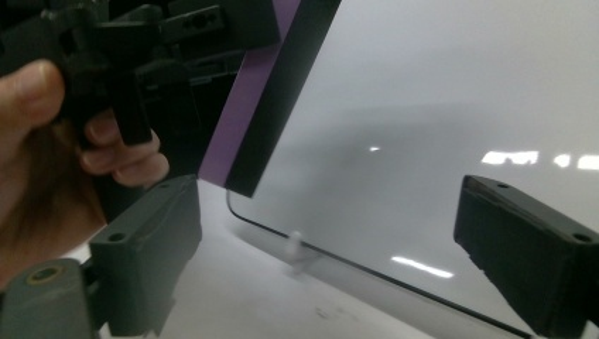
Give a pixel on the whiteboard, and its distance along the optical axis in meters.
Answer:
[440, 106], 0.201 meters

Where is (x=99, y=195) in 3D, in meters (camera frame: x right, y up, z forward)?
(-0.111, -0.014, 0.170)

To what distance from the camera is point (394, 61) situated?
23.6cm

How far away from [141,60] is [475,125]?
0.593ft

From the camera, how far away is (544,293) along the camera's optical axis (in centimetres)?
6.9

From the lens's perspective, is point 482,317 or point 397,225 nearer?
point 482,317

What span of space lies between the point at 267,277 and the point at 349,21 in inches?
9.59

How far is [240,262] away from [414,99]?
21.1cm

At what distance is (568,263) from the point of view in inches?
2.48

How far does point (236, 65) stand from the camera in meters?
0.176

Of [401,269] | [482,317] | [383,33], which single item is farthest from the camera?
[383,33]

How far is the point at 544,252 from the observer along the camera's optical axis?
0.223ft

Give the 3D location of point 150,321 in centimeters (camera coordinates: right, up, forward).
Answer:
(-3.4, -3.5, 7.1)

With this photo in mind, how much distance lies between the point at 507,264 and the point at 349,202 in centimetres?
15.3

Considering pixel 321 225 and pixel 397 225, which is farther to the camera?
pixel 321 225

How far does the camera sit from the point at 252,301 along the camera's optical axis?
0.802ft

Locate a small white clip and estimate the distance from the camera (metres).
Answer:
[297, 245], 0.251 metres

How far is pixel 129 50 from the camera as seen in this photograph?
4.47 inches

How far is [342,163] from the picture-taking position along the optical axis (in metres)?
0.245
